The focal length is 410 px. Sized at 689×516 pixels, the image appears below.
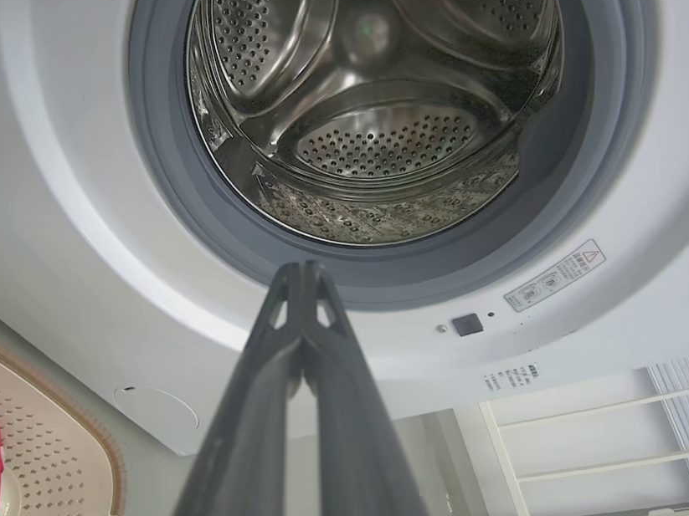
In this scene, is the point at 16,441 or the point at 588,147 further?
the point at 16,441

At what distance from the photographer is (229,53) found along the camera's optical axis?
0.620m

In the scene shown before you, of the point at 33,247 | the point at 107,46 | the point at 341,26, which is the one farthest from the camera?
the point at 341,26

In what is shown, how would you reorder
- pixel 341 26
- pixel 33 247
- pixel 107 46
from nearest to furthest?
pixel 107 46, pixel 33 247, pixel 341 26

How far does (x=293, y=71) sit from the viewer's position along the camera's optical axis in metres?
0.623

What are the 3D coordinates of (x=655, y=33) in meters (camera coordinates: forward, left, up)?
(0.240, -0.178, 0.129)

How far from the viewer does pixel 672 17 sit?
234 millimetres

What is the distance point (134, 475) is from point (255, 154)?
512 millimetres

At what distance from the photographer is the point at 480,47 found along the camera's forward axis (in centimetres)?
58.2

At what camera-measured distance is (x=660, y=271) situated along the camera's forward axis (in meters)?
0.318

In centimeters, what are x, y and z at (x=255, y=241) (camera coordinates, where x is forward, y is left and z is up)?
(37.6, 8.2, 1.6)

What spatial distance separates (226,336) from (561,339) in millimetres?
306

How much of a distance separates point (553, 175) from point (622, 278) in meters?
0.101

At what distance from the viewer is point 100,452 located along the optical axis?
1.223 feet

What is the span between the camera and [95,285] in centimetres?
37.4

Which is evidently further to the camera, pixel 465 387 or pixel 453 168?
pixel 453 168

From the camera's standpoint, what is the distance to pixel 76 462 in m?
0.380

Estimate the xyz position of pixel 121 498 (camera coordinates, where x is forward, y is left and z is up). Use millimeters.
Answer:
(366, 207, -225)

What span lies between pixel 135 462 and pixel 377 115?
2.037 feet

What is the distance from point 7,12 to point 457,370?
0.452 meters

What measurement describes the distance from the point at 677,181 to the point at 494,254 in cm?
12.8

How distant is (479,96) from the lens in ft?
2.065

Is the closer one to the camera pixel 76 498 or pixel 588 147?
pixel 588 147
